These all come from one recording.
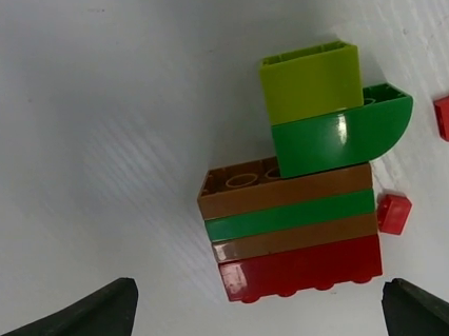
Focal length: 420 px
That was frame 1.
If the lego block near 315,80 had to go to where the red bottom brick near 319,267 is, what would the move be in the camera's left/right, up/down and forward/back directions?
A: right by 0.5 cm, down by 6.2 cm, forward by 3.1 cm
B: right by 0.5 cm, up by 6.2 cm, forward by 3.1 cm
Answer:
A
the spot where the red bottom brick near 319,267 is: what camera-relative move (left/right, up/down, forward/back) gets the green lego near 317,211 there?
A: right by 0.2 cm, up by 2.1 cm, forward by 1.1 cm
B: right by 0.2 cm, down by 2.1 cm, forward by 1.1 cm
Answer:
B
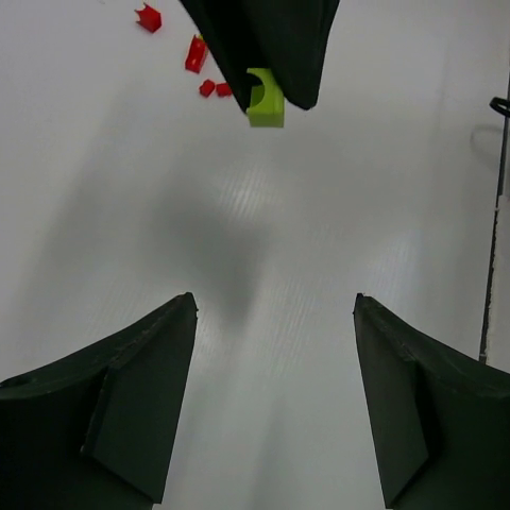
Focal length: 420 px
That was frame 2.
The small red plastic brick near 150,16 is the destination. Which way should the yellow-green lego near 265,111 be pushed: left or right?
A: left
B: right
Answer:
A
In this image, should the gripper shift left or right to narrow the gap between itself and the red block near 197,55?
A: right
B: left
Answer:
B
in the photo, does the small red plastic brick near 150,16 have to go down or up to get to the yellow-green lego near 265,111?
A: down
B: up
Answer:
A
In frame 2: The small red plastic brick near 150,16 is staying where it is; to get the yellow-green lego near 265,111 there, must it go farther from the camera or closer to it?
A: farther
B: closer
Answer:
A
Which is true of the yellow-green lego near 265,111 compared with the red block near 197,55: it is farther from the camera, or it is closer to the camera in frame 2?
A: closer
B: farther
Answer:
A
